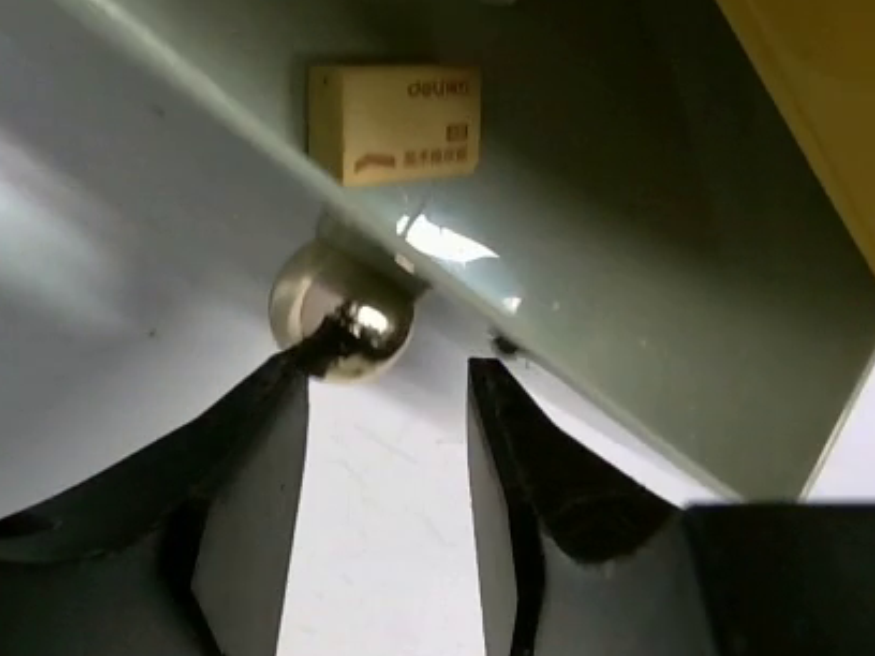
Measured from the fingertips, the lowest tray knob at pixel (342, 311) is 2.4 centimeters away.
